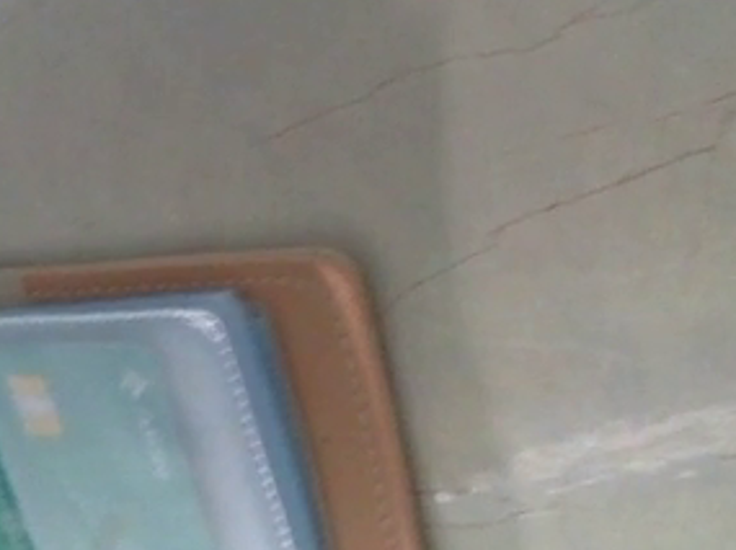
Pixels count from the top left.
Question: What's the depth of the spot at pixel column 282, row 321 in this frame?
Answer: Roughly 14.1 cm.

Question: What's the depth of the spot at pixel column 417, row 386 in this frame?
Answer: Roughly 14.4 cm.

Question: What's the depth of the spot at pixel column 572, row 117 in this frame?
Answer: Roughly 12.2 cm.

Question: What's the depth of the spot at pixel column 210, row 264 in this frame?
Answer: Roughly 14.5 cm.

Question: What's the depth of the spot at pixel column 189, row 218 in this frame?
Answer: Roughly 14.8 cm.

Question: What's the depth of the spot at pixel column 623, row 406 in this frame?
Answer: Roughly 13.3 cm.

